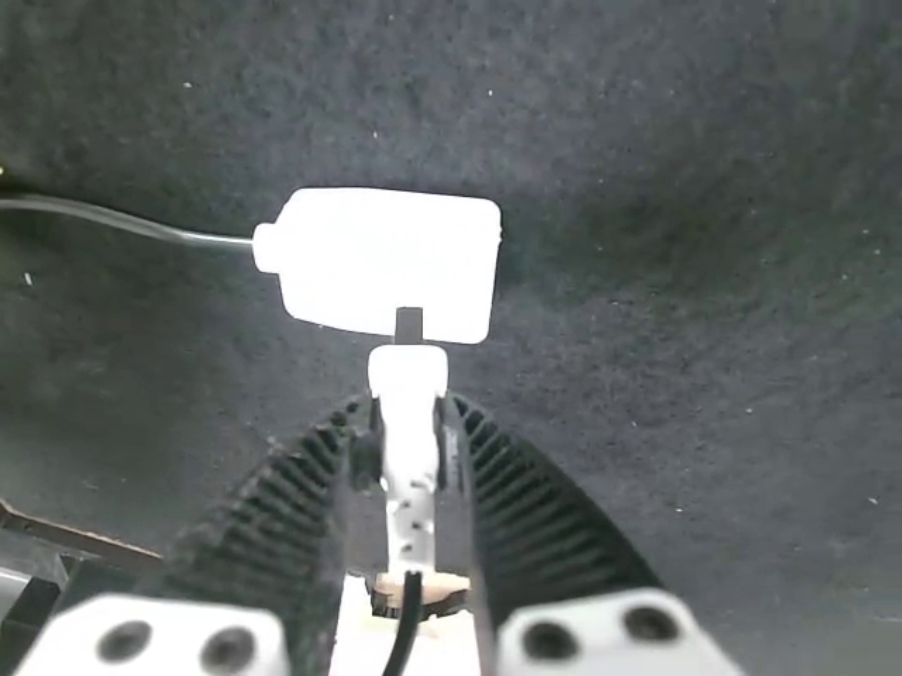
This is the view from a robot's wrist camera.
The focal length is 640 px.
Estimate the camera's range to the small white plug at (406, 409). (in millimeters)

129 mm

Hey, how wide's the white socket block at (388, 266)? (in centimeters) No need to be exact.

3 cm

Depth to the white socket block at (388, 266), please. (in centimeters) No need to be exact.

14 cm

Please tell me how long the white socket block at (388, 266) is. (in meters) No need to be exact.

0.06 m

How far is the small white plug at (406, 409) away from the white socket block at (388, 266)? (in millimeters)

32 mm

